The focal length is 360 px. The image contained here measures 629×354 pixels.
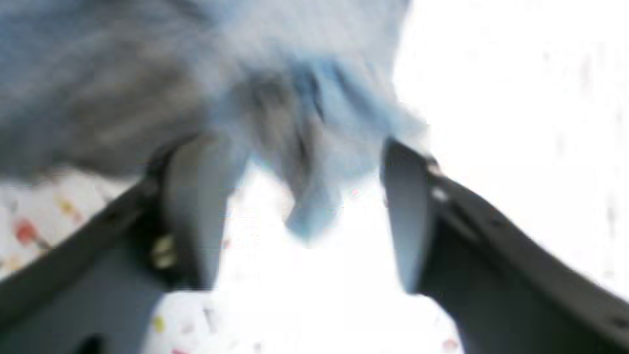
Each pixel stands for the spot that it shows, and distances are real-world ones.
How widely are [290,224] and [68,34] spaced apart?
0.634 feet

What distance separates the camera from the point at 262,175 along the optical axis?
253mm

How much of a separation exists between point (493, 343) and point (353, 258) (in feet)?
0.621

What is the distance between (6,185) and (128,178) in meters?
0.091

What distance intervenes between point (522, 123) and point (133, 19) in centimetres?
29.3

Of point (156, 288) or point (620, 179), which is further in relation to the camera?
point (620, 179)

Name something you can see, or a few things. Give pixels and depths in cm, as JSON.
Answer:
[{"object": "t-shirt", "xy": [146, 56], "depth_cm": 23.2}]

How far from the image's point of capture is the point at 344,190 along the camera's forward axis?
0.846 ft

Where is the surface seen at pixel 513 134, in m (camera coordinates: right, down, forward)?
(0.154, -0.033, 0.282)

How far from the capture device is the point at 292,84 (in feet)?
0.830

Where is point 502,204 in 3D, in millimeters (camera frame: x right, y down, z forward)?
(144, 21, 277)

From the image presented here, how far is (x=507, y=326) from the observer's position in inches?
2.59

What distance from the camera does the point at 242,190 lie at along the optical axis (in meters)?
0.250

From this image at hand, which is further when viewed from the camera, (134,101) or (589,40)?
(589,40)

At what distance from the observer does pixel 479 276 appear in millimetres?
73

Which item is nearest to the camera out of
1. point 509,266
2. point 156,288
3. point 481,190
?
point 509,266

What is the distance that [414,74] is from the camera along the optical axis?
0.895 ft

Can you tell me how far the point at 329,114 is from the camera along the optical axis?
25.5cm
